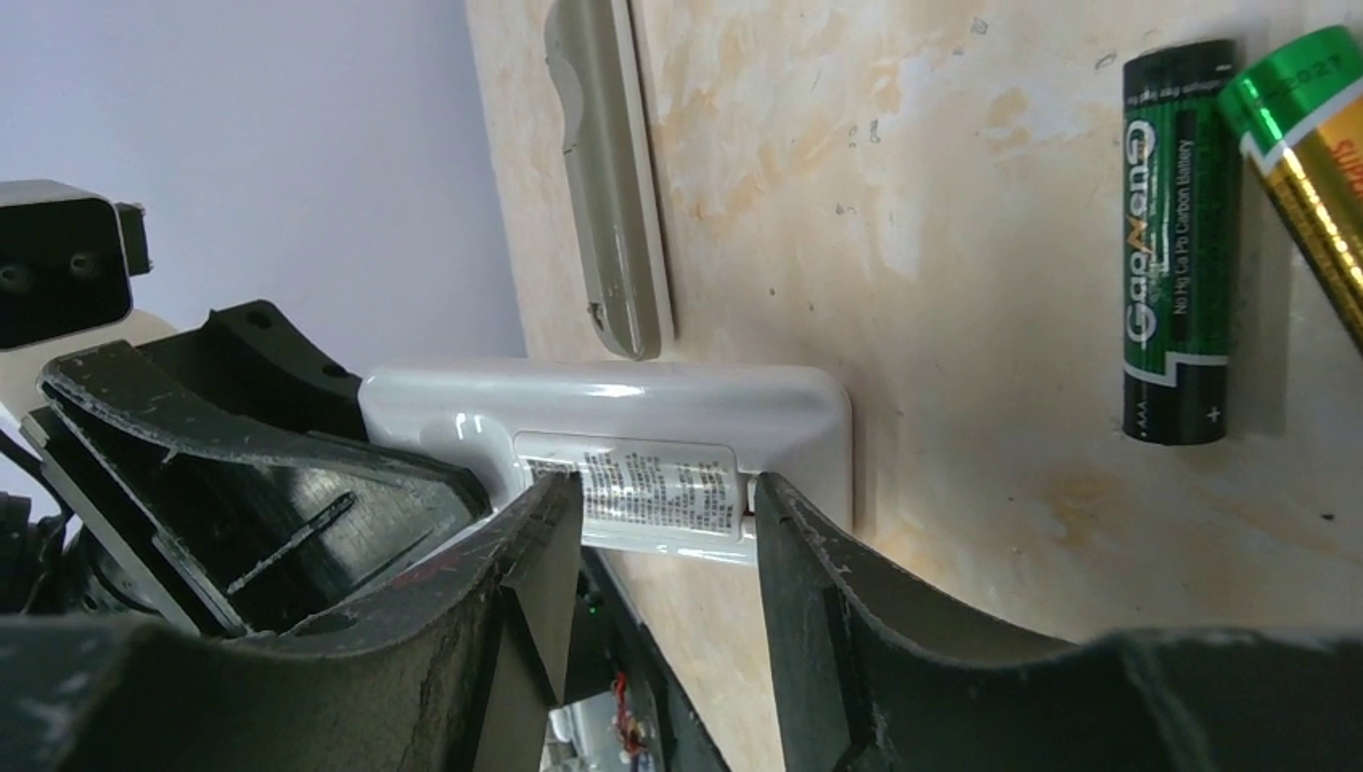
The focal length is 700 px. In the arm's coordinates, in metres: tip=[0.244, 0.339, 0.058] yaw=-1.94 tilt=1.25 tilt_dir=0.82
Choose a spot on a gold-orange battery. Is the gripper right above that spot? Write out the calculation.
Gold-orange battery: pixel (1289, 103)
Spot straight below the gripper: (711, 476)
Offset right in the image ≈ 0.072 m
Offset up in the image ≈ 0.084 m
Image right, in the arm's axes = (cos(yaw), sin(yaw)) = (cos(-1.94), sin(-1.94)) = (-0.361, -0.933)
Image up, in the arm's axes = (-sin(yaw), cos(yaw)) = (0.933, -0.361)
Move = offset right * image right + offset up * image up = 0.072 * (-0.361, -0.933) + 0.084 * (0.933, -0.361) = (0.052, -0.098) m
Goal = tip + move = (0.244, 0.339) + (0.052, -0.098) = (0.296, 0.241) m
Length of the move = sqrt(0.052^2 + (-0.098)^2) = 0.111 m
Lined up (within 0.02 m)? 0.111 >= 0.02, so no
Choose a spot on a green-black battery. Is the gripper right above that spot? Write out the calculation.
Green-black battery: pixel (1180, 156)
Spot straight below the gripper: (711, 476)
Offset right in the image ≈ 0.063 m
Offset up in the image ≈ 0.077 m
Image right, in the arm's axes = (cos(yaw), sin(yaw)) = (cos(-1.94), sin(-1.94)) = (-0.361, -0.933)
Image up, in the arm's axes = (-sin(yaw), cos(yaw)) = (0.933, -0.361)
Move = offset right * image right + offset up * image up = 0.063 * (-0.361, -0.933) + 0.077 * (0.933, -0.361) = (0.049, -0.087) m
Goal = tip + move = (0.244, 0.339) + (0.049, -0.087) = (0.293, 0.252) m
Length of the move = sqrt(0.049^2 + (-0.087)^2) = 0.100 m
Lined up (within 0.02 m)? 0.100 >= 0.02, so no
